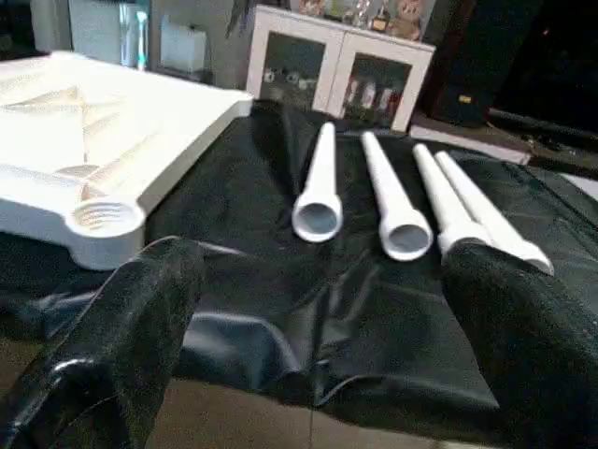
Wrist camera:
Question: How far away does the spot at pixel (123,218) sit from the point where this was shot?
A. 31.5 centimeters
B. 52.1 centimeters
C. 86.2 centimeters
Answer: A

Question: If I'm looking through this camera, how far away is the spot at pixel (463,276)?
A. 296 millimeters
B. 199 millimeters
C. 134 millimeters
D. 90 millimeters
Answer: D

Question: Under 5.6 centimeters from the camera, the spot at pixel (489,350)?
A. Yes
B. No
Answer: B

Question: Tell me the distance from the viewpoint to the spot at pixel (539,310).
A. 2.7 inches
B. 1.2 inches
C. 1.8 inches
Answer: A

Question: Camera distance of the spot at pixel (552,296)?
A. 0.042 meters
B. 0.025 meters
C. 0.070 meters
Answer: C

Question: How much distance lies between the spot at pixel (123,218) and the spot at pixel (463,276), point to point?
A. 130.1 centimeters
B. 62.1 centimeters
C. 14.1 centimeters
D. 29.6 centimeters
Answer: D

